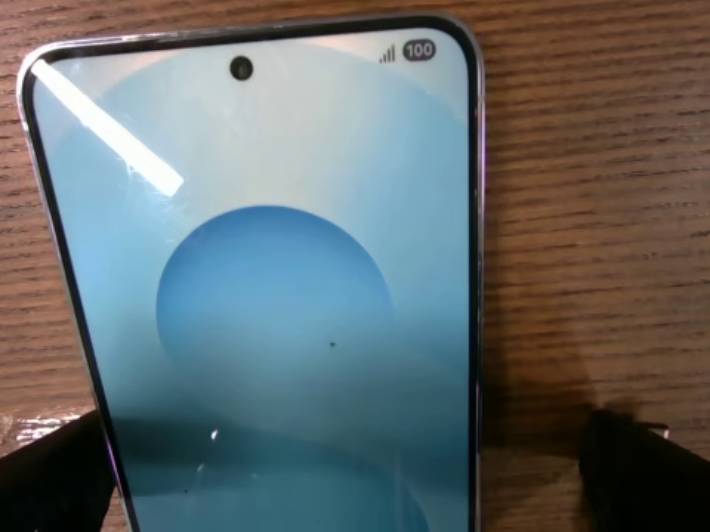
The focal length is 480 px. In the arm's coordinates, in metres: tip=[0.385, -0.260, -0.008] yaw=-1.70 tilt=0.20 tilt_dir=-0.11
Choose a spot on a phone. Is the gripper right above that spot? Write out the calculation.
Phone: at (258, 154)
Going straight down, the gripper lands at: (350, 436)
Error right in the image ≈ -0.014 m
Error up in the image ≈ 0.056 m
Image right, in the arm's axes = (cos(yaw), sin(yaw)) = (cos(-1.70), sin(-1.70)) = (-0.129, -0.992)
Image up, in the arm's axes = (-sin(yaw), cos(yaw)) = (0.992, -0.129)
Move = error right × image right + error up × image up = -0.014 × (-0.129, -0.992) + 0.056 × (0.992, -0.129) = (0.057, 0.007) m
Goal = tip + move = (0.385, -0.260) + (0.057, 0.007) = (0.442, -0.253) m
Distance to move = √(0.057² + 0.007²) = 0.057 m
Lined up (within 0.02 m)? 0.057 ≥ 0.02, so no
